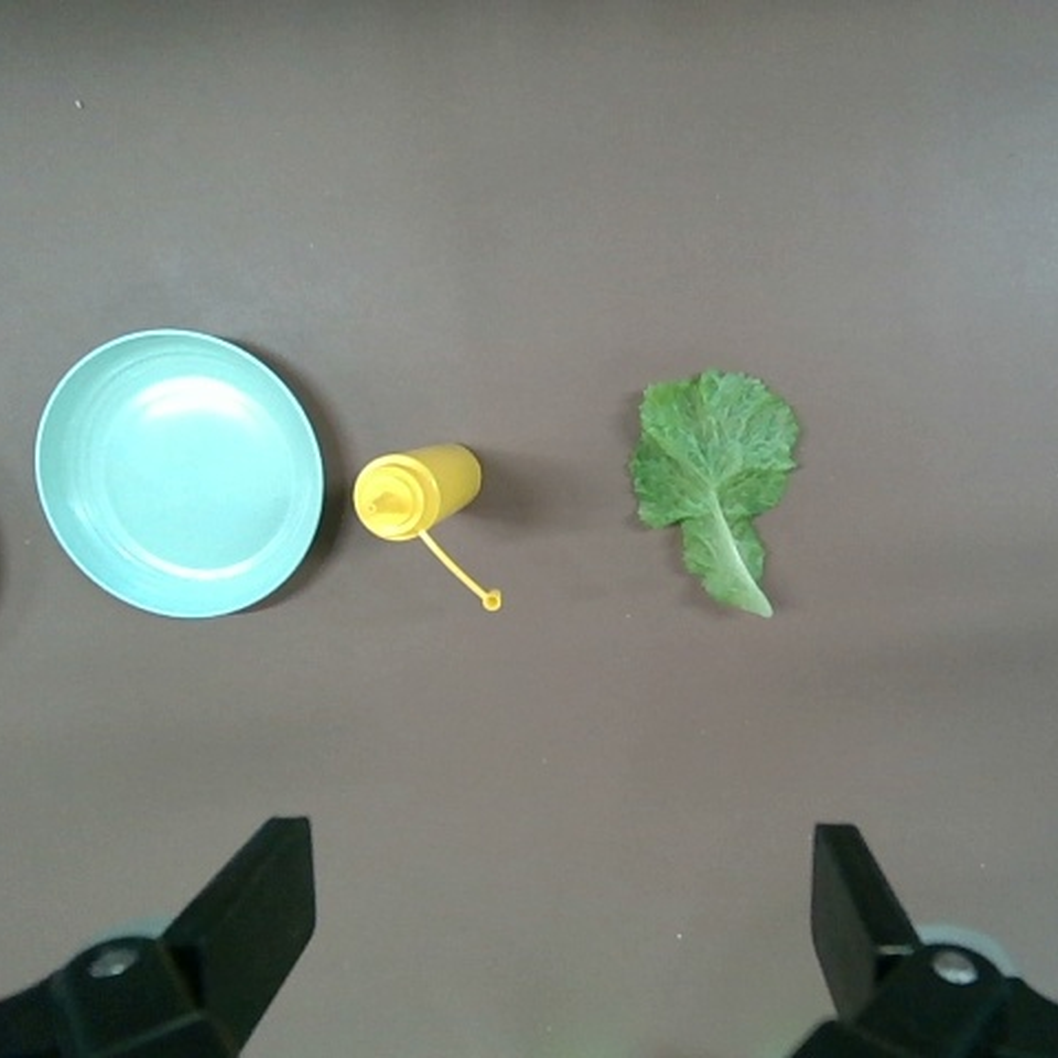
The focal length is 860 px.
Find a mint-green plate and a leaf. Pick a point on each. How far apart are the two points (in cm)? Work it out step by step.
Mint-green plate: pixel (177, 461), depth ≈ 60.1 cm
Leaf: pixel (713, 461), depth ≈ 58.4 cm
Offset across the image ≈ 37.7 cm
Depth offset = 60.1 - 58.4 = 1.7 cm
Distance = √(offset across the image² + depth offset²) = √(37.7² + 1.7²) = 37.7 cm
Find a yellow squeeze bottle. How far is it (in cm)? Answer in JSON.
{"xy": [413, 490], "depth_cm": 45.7}
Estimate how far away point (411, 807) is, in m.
0.651
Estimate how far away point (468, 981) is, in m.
0.676
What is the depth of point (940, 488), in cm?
60.5
